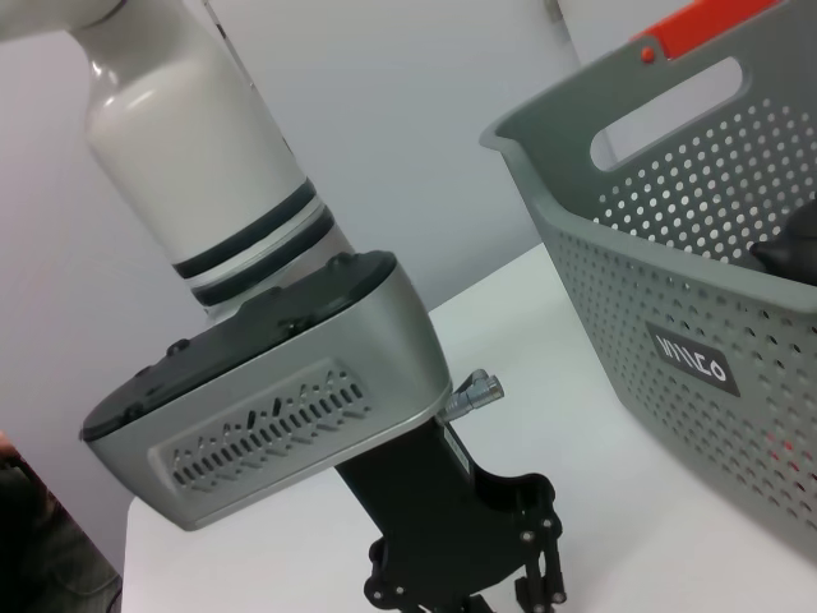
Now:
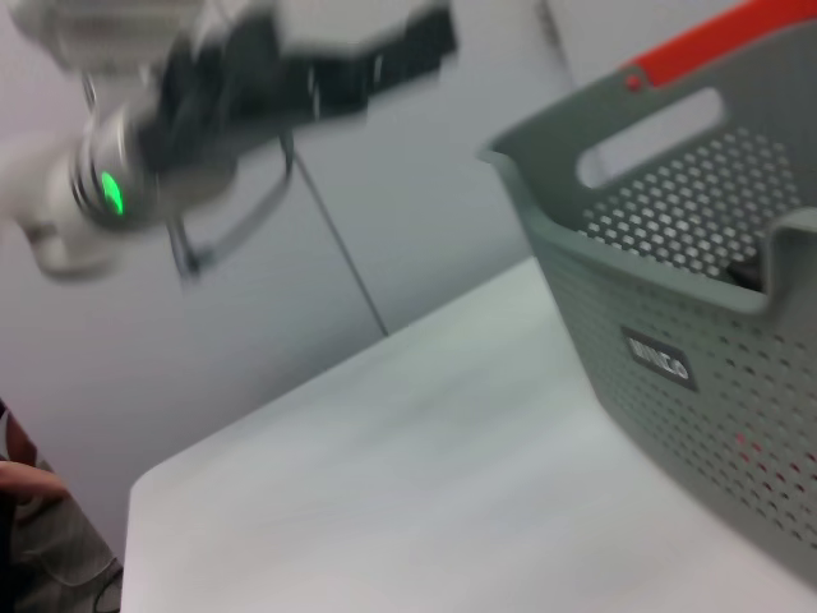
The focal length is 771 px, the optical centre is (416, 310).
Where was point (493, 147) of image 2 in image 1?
[498, 132]
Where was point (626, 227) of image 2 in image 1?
[641, 211]
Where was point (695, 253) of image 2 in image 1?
[715, 235]
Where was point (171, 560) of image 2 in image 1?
[173, 580]
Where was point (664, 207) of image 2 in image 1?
[682, 188]
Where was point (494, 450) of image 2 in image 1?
[510, 455]
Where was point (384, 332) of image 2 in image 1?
hidden
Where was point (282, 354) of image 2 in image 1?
hidden
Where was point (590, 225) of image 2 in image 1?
[605, 212]
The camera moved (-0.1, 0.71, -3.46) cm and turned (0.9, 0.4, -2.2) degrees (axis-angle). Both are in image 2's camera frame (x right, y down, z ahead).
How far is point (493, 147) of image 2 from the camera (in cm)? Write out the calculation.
Match in image 1: (498, 132)
Lens distortion: small
With the camera's turn undone = (498, 132) rotated by (-0.9, -0.4, 2.2) degrees = (499, 148)
Disparity in x = 499 - 493 = 6 px, too small to triangulate
Depth by eye ≈ 46.8 cm
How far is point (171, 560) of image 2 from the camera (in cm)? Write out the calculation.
Match in image 1: (173, 580)
Lens distortion: small
With the camera's turn undone = (173, 580) rotated by (-0.9, -0.4, 2.2) degrees = (155, 585)
Disparity in y = 585 - 560 = 25 px
Pixels from centre = 585 - 310 = 275 px
Depth = (focal length × move down - pixels from centre × move ahead) / disparity = (771 × 0.71 - 275 × (-3.46)) / 25 = (547.41 - (-951.5)) / 25 = 1498.91 / 25 = 60.0 cm
